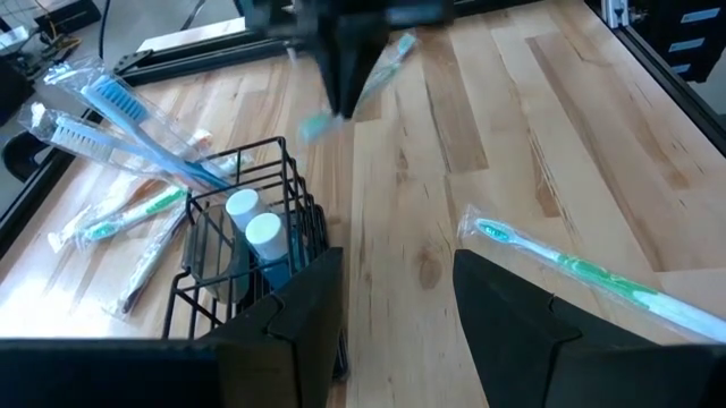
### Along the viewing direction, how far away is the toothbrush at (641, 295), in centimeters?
About 24.1 cm

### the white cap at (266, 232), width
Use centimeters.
About 2.0 cm

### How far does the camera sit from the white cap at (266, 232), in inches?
About 8.6 in

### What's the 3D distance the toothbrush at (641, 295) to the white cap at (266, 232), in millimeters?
About 246 mm

